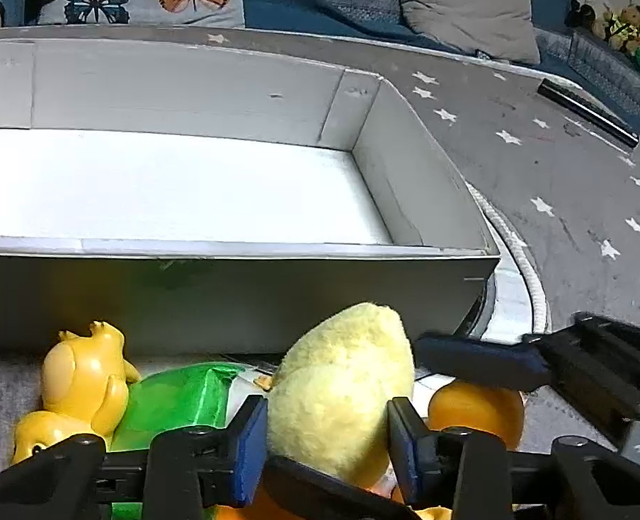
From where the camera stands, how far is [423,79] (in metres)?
0.578

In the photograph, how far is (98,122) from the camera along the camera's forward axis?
1.107 ft

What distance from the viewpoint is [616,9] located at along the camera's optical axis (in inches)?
82.41

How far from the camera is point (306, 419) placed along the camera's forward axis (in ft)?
0.488

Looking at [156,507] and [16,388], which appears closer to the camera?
[156,507]

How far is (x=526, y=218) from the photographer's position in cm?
40.9

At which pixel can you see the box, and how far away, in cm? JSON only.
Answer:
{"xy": [183, 280], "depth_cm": 19.6}

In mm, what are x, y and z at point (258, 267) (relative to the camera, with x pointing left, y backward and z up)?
(24, -200, -3)

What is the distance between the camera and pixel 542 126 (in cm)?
58.2

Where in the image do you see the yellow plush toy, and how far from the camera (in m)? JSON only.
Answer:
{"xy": [343, 393], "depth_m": 0.151}

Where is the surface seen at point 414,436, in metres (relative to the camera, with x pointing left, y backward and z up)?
(-0.022, -0.117, -0.041)

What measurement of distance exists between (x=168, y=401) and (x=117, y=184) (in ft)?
0.579

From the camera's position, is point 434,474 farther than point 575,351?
No

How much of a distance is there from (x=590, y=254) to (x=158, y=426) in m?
0.365

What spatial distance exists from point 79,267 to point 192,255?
4.3 cm

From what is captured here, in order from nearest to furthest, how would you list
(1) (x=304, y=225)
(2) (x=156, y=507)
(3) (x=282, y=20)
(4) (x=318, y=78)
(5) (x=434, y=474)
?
(2) (x=156, y=507), (5) (x=434, y=474), (1) (x=304, y=225), (4) (x=318, y=78), (3) (x=282, y=20)

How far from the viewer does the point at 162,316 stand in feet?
0.691

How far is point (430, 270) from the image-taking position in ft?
0.757

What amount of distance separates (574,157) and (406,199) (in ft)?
1.058
